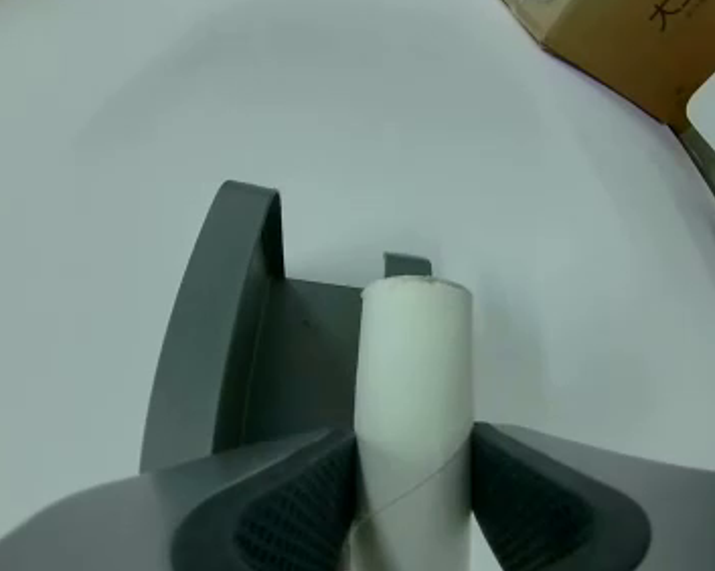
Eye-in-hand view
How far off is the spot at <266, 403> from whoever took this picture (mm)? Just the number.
168
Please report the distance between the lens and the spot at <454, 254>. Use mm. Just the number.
228
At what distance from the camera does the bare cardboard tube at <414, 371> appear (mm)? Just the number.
89
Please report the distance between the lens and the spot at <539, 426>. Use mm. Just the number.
181
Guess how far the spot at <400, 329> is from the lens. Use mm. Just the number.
94
